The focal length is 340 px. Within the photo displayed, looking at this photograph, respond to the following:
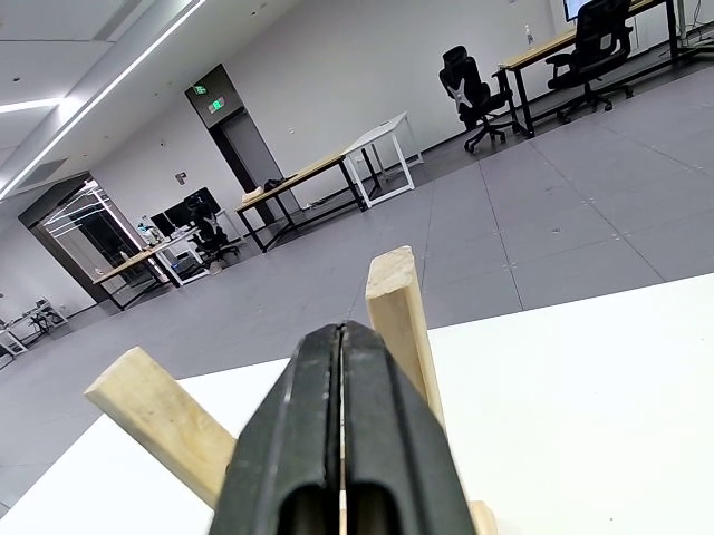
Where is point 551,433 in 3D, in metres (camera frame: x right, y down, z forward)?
(0.168, 0.113, 0.284)

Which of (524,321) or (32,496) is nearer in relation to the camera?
(524,321)

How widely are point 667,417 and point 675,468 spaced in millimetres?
41

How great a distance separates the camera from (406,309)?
0.110 metres

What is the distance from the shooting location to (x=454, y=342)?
0.417 metres

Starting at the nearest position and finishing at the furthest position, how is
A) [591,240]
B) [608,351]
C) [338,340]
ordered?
[338,340], [608,351], [591,240]

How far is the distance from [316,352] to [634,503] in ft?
0.903

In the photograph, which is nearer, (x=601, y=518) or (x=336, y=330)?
(x=336, y=330)

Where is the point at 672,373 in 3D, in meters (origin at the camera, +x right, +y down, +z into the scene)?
(0.262, 0.061, 0.274)

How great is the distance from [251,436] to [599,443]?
301mm

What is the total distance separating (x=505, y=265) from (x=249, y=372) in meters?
1.331

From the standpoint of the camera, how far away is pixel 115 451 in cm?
60.0

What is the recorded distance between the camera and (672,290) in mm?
335

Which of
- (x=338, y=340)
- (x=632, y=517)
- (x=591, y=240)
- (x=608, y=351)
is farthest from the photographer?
(x=591, y=240)

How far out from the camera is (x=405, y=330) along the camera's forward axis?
0.113m

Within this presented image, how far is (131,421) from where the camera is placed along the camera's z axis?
17.9 centimetres

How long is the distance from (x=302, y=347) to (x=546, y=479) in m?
0.273

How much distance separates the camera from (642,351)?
0.302 metres

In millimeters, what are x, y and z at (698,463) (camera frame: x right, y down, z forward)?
(234, 111, 222)

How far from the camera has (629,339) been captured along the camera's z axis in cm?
31.6

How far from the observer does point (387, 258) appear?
13.8cm

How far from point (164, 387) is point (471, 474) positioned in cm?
25.2

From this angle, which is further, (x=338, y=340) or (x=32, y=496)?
(x=32, y=496)
